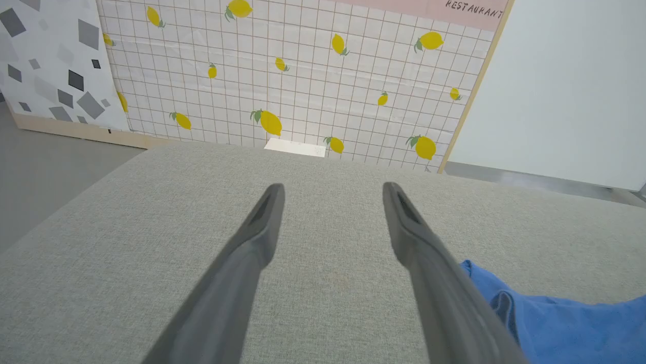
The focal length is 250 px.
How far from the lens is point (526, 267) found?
0.911 ft

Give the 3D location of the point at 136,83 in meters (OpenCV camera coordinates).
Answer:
(-0.688, -0.364, 0.882)

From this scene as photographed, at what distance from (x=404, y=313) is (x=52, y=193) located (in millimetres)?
1131

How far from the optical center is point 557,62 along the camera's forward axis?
89.4cm

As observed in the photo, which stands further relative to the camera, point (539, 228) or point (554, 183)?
point (554, 183)

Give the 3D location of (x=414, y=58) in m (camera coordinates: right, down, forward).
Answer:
(0.294, -0.398, 0.780)

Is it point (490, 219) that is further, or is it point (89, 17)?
point (89, 17)

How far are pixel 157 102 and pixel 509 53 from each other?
4.407 feet

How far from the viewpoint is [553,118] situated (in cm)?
101.4

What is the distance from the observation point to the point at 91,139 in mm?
1047

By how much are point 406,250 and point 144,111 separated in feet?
3.83

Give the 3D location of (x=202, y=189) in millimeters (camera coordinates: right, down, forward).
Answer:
(-160, 10, 330)

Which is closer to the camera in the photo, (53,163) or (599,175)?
(53,163)

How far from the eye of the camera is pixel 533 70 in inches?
36.17

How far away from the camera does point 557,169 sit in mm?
1148

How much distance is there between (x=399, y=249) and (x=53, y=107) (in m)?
1.49

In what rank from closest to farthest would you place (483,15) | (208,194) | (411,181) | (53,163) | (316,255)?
1. (316,255)
2. (208,194)
3. (411,181)
4. (483,15)
5. (53,163)

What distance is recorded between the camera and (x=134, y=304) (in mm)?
199

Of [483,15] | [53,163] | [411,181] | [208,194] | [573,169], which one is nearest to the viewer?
[208,194]

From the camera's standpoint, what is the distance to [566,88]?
943mm

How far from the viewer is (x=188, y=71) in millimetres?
845

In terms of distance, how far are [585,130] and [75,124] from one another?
2209 millimetres

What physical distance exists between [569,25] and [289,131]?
1.09 meters
